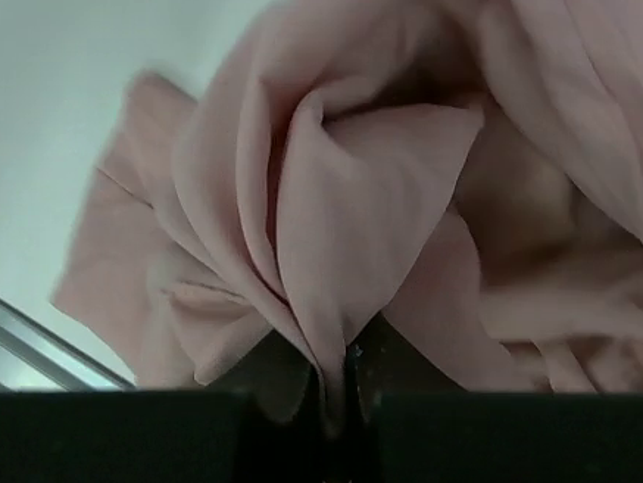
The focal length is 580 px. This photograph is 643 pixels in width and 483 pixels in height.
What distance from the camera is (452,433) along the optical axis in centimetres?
3.3

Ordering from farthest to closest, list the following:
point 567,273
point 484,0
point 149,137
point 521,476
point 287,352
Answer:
point 149,137
point 567,273
point 484,0
point 287,352
point 521,476

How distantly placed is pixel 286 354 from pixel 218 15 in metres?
0.236

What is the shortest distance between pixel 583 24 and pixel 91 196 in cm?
25.2

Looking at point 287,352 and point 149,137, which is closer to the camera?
point 287,352

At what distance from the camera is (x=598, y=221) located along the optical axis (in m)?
0.215

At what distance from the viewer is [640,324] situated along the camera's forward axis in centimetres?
20.9

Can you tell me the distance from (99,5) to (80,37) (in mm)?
20

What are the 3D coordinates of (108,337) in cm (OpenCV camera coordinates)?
(-10.9, 4.9, 30.0)

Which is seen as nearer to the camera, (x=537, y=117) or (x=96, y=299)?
(x=537, y=117)

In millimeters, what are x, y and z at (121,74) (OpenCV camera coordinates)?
(-106, -88, 302)

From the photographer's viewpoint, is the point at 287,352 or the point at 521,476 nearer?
the point at 521,476

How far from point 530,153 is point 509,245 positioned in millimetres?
38

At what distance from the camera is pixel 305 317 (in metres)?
0.108

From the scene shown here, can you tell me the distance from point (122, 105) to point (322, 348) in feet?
0.817

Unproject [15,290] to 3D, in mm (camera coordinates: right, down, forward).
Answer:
(-173, 27, 332)

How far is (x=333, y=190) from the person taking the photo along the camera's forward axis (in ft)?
0.399

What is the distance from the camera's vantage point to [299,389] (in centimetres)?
7.9

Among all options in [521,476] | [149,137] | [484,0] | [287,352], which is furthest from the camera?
[149,137]

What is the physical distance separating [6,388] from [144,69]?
0.198 meters

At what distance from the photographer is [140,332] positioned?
29.0cm

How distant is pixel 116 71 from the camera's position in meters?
0.302

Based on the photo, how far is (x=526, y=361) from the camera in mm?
225
